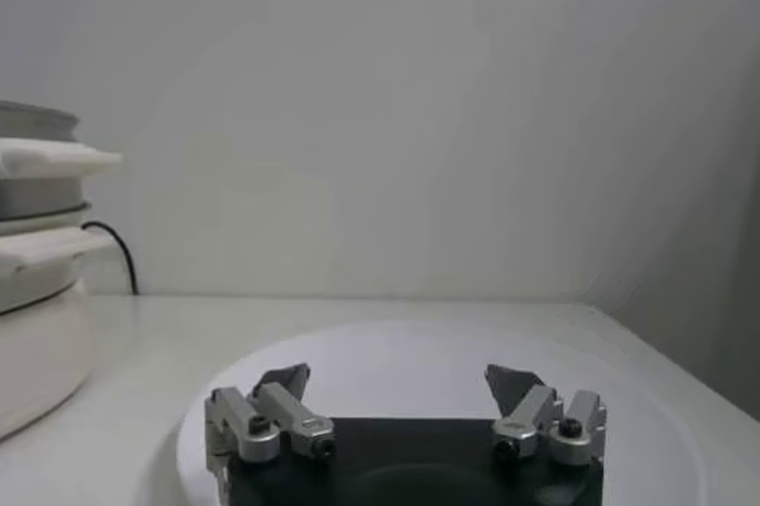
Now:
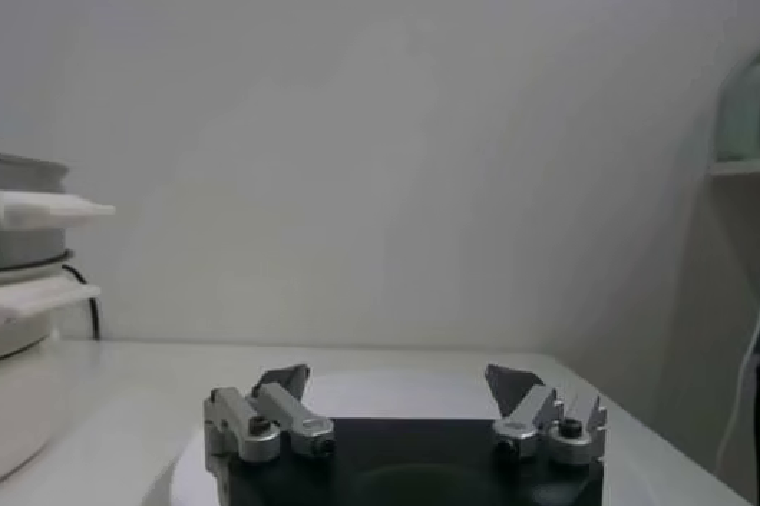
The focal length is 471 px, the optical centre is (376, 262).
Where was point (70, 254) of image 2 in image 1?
[89, 205]
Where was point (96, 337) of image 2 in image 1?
[134, 292]
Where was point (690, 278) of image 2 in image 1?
[756, 218]
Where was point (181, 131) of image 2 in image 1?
[200, 80]
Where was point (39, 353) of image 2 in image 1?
[61, 303]
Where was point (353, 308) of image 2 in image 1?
[383, 259]
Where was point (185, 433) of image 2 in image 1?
[210, 381]
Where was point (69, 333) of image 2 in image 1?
[109, 288]
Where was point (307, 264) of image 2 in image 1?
[334, 214]
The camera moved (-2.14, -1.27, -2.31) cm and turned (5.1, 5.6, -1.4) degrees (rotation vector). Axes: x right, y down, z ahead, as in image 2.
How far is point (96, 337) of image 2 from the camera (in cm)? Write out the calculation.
In image 1: (134, 292)
Lens distortion: small
Corrected for the turn = (134, 292) rotated by (-5.1, -5.6, 1.4) degrees = (69, 331)
Parallax in x = 69 - 96 = -27 px
Pixels from centre = 69 - 376 = -307 px
Depth = (focal length * move right - pixels from centre * move ahead) / parallax = (471 * (-2.14) - (-307) * (-2.31)) / (-27) = (-1007.94 - 709.17) / (-27) = -1717.11 / (-27) = 63.6 cm
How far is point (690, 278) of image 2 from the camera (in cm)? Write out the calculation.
In image 1: (756, 218)
Lens distortion: small
Corrected for the turn = (756, 218) rotated by (-5.1, -5.6, 1.4) degrees = (685, 270)
Parallax in y = 270 - 278 = -8 px, too small to triangulate
Estimated depth ≈ 69.0 cm
